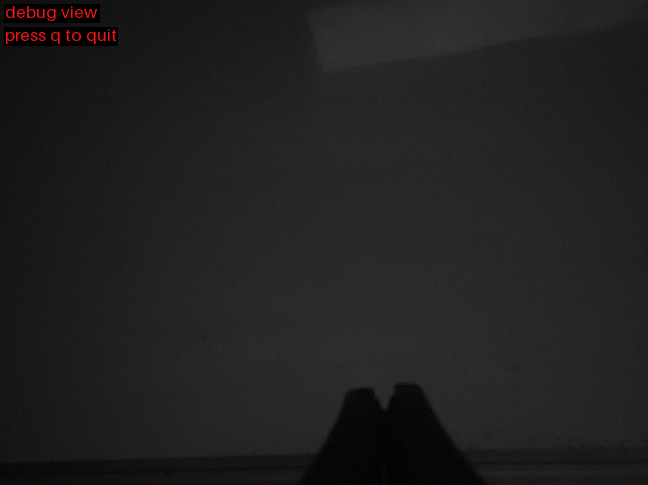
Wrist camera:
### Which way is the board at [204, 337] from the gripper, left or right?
left

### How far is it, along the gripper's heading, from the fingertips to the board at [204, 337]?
2.6 in

